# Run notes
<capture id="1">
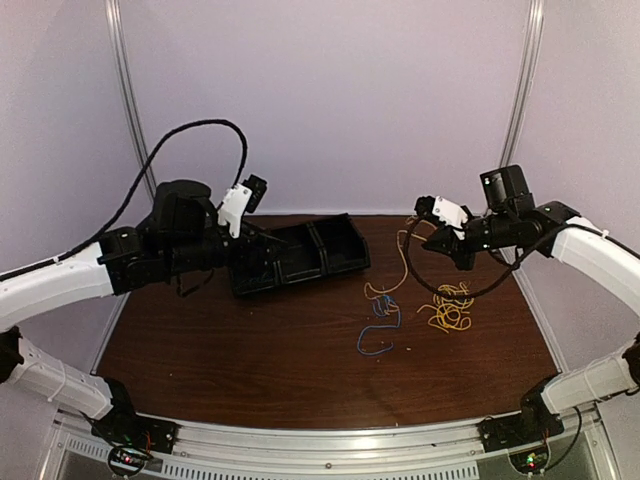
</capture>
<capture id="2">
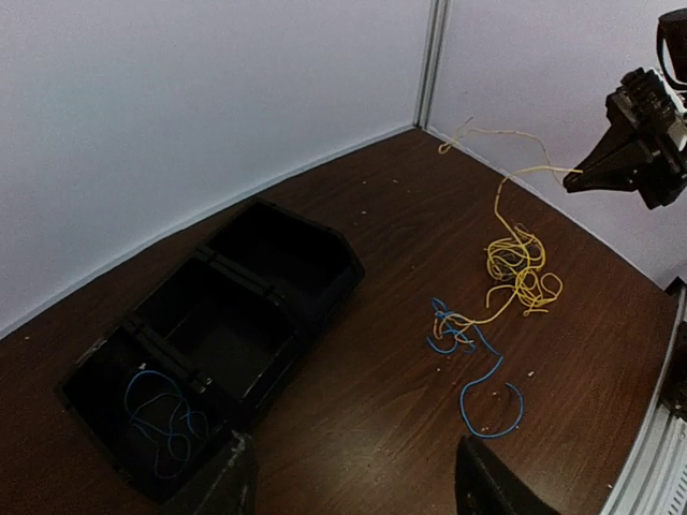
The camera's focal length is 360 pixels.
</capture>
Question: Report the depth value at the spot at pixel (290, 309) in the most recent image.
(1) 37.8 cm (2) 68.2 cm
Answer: (1) 37.8 cm

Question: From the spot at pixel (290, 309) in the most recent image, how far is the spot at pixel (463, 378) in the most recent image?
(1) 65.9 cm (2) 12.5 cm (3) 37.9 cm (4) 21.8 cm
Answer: (4) 21.8 cm

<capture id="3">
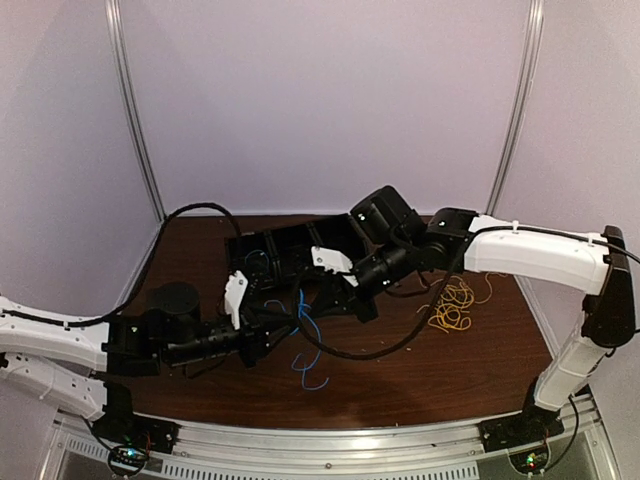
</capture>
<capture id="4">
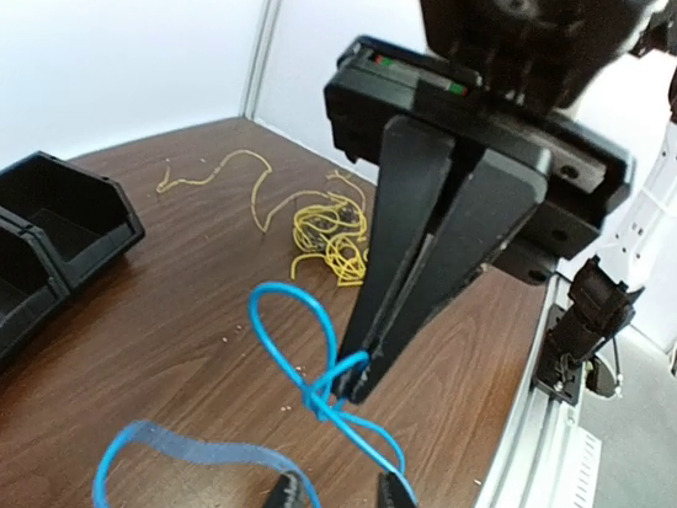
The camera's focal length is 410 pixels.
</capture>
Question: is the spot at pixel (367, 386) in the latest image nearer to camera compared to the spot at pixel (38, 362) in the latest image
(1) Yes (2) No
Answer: (1) Yes

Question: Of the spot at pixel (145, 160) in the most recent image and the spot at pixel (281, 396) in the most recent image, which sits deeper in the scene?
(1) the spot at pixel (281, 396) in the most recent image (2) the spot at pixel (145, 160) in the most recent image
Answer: (2) the spot at pixel (145, 160) in the most recent image

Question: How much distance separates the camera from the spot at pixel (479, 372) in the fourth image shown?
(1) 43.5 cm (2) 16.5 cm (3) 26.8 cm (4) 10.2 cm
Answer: (1) 43.5 cm

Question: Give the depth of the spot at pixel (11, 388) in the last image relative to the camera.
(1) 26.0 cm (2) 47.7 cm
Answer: (1) 26.0 cm

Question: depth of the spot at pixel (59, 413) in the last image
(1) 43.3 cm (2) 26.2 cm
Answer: (2) 26.2 cm

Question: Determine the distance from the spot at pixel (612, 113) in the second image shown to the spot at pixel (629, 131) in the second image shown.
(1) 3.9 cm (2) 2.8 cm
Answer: (2) 2.8 cm

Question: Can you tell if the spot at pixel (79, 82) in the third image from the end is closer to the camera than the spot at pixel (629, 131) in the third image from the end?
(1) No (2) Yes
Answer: (1) No

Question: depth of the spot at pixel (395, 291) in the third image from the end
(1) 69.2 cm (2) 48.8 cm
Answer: (2) 48.8 cm

